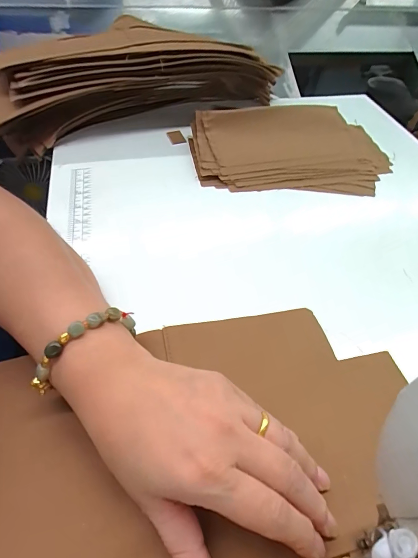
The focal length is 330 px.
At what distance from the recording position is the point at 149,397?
19.5cm

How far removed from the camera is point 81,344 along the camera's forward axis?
0.213 meters

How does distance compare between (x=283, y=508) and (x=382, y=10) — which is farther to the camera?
(x=382, y=10)

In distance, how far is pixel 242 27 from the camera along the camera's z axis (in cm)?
83.3

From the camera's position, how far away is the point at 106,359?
0.209 m

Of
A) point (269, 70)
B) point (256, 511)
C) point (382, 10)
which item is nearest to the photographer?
point (256, 511)

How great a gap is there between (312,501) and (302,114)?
1.480 feet

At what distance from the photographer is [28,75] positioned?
15.58 inches

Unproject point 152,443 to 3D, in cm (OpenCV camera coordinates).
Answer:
(-3.0, 8.7, 17.6)

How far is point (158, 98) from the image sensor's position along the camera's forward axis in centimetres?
48.3

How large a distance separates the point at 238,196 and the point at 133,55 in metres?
0.224

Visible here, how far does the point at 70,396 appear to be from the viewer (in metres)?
0.204

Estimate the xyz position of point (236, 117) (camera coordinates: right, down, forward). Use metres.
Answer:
(0.038, -0.221, 0.458)

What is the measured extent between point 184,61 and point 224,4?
0.553 metres

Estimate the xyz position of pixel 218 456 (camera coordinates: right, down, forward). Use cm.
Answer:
(0.5, 9.0, 16.9)

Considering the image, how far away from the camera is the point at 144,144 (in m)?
0.458

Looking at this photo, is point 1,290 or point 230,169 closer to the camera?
point 1,290

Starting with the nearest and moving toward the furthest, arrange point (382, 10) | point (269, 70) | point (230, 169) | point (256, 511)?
point (256, 511), point (230, 169), point (269, 70), point (382, 10)

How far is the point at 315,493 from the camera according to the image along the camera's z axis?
0.187m

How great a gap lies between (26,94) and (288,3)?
2.418 feet

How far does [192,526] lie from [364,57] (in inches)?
40.72

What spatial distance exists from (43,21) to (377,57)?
78.2 cm

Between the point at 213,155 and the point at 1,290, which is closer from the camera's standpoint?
the point at 1,290
